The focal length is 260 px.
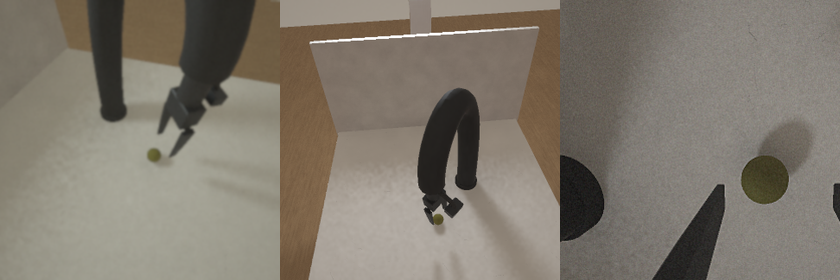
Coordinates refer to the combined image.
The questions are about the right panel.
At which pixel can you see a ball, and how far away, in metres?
[765,180], 0.191 metres

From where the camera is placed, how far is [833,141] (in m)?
0.20

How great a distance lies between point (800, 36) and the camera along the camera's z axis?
0.611 ft

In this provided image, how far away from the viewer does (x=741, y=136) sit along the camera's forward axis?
230 millimetres

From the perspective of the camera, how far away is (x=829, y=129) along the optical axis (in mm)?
195

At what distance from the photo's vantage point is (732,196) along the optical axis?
251 mm

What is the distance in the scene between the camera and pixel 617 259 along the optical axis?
333mm
